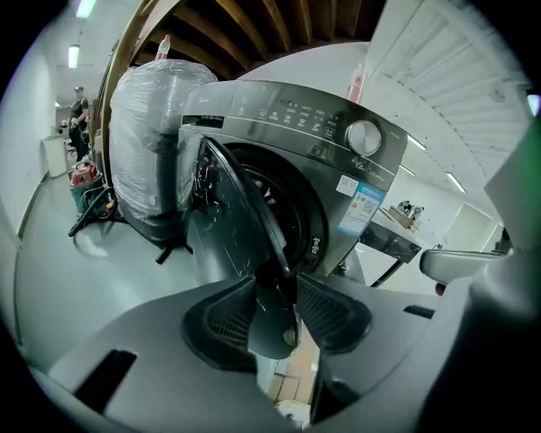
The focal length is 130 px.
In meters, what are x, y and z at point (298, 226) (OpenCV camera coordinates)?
(0.066, 0.030, 0.309)

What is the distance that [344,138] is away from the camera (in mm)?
198

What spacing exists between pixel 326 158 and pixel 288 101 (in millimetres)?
136

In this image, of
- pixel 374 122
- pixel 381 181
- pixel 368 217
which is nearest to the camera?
pixel 374 122

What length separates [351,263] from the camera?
1.041m

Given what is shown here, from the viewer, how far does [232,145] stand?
0.266 m

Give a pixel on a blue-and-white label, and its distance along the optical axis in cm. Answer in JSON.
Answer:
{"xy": [362, 203], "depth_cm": 23.7}

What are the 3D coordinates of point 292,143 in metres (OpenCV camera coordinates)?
(0.041, -0.139, 0.229)

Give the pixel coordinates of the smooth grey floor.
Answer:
(59, 254)

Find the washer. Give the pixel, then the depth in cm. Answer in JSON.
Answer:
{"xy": [334, 183], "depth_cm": 23.7}

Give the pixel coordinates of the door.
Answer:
(226,221)

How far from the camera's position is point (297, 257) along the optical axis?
349mm

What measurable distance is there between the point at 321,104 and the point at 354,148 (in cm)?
10.2

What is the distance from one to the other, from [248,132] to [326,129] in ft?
0.517

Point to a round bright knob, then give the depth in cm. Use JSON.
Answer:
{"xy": [364, 137], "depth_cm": 17.6}

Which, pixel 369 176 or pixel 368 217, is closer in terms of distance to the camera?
pixel 369 176

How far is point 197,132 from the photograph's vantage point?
285 millimetres

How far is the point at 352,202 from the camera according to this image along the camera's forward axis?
24.1 centimetres

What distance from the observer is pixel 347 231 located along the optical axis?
0.269 meters

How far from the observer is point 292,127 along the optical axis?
0.217 m

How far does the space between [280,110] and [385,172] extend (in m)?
0.244

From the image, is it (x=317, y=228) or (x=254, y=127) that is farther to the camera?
(x=317, y=228)
